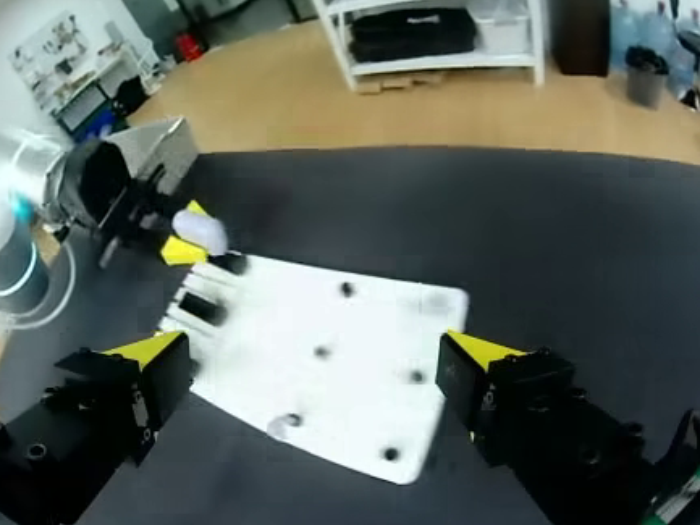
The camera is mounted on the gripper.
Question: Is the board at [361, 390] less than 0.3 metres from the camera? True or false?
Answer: true

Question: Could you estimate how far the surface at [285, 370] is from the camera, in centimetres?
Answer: 27.9 centimetres

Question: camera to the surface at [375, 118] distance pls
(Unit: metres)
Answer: 1.706 metres

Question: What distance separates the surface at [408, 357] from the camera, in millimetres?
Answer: 256 millimetres

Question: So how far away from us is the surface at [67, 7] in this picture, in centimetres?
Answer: 213.3 centimetres

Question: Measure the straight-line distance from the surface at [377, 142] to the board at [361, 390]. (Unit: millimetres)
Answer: 1508 millimetres

